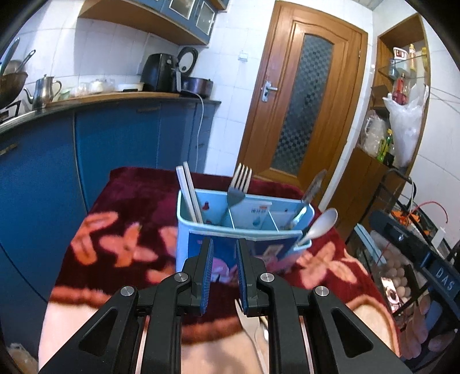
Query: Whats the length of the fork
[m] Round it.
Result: 0.06m
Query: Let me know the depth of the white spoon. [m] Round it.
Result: 0.24m
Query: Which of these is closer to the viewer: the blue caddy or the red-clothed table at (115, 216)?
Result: the blue caddy
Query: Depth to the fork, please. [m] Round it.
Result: 0.23m
